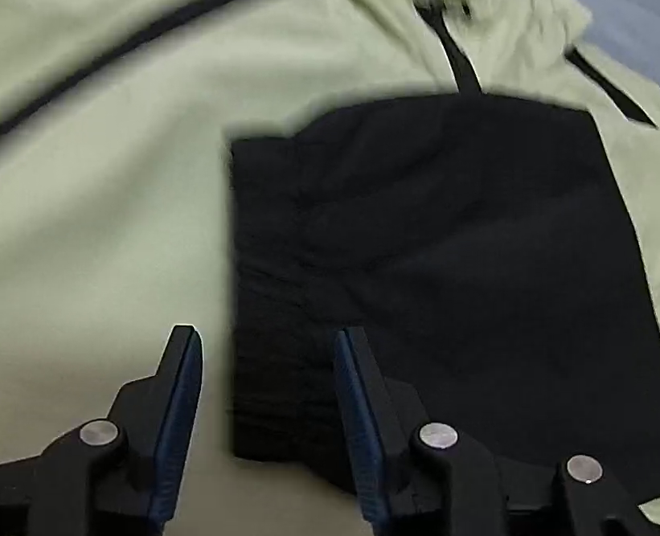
- what is distance of the spot at (616, 234) to the camera
(Unit: metres) Round it. Return JSON.
- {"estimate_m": 0.18}
- Estimate the camera's range to the spot at (207, 114). (Unit: metres) Round it. Return JSON.
- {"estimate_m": 0.17}
- Is the spot at (407, 198) further away from the camera than the spot at (243, 351)? Return JSON.
- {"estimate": true}
- Can you tell me whether the spot at (305, 531) or the spot at (187, 216) is closer to the camera? Return JSON.
- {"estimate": "spot at (305, 531)"}
- Range to the spot at (373, 329)? (Unit: metres) Round it. Return JSON.
- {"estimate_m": 0.14}
- What's the as-the-crow-flies distance from the spot at (187, 216) to the spot at (373, 329)? (Unit: metres) Round it. Return JSON.
- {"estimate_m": 0.07}
